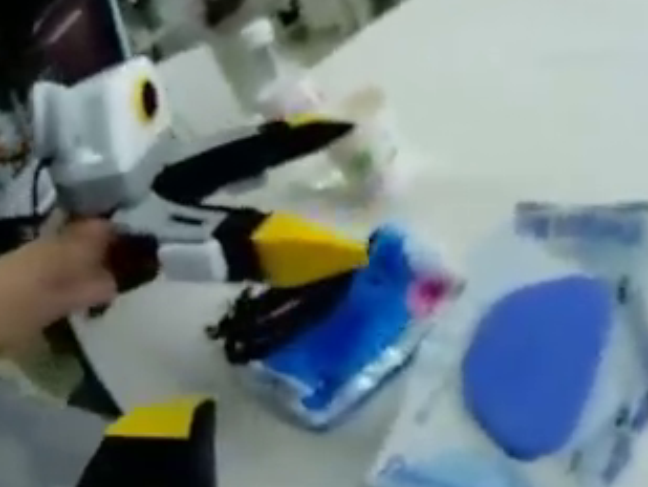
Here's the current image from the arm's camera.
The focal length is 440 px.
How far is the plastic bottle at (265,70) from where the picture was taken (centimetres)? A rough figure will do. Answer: Its depth is about 39 cm.
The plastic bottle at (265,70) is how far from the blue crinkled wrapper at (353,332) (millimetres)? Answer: I get 246 mm.
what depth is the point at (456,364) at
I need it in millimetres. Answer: Maybe 235 mm.
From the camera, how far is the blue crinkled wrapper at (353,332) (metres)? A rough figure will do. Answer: 0.29 m, roughly.
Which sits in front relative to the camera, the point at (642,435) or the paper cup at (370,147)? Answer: The point at (642,435), it seems.
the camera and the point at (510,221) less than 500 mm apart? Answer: yep
